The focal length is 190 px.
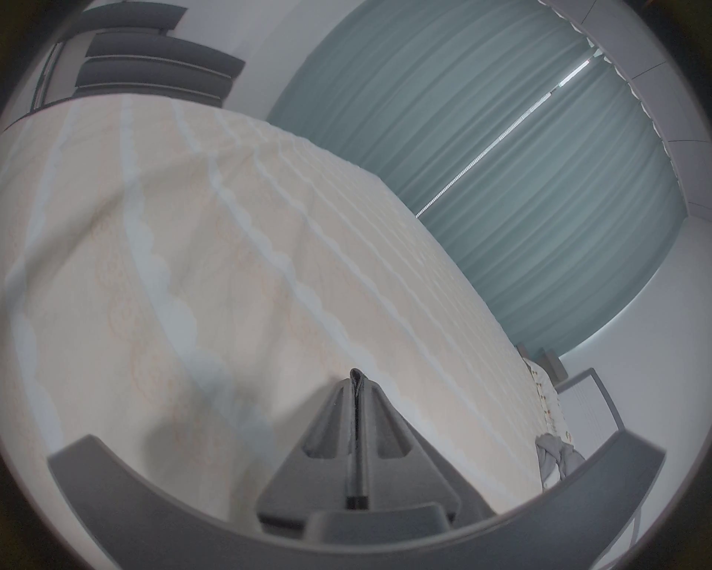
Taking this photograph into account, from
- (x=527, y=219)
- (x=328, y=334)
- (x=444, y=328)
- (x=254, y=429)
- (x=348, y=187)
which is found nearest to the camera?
(x=254, y=429)

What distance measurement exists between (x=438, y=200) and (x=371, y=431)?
131.8cm

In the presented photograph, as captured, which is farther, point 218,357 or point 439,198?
point 439,198

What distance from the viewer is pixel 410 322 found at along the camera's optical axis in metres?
0.201

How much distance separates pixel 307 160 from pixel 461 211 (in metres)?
1.095

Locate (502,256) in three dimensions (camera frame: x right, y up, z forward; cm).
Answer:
(96.1, 18.5, 105.9)

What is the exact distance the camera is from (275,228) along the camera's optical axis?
14.5 cm

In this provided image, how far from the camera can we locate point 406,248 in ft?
1.255

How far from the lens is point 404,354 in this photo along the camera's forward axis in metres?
0.158

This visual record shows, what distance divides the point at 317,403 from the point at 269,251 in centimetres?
10.0

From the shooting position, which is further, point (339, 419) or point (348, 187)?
point (348, 187)

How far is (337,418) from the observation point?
0.064 m

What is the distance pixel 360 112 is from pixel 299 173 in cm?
133.2

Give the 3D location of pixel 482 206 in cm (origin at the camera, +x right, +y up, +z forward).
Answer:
(79.3, 48.4, 101.4)

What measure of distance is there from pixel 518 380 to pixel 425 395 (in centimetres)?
65.8

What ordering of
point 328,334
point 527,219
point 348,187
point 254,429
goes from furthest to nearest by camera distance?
1. point 527,219
2. point 348,187
3. point 328,334
4. point 254,429

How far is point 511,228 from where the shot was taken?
97.7 centimetres

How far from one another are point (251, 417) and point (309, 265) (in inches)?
4.28

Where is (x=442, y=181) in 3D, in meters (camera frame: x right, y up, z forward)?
(0.553, 0.649, 1.055)

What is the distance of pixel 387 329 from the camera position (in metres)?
0.164

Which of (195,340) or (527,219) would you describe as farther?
(527,219)

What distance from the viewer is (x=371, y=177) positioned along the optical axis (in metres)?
0.802

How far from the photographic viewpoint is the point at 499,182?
91.6 cm
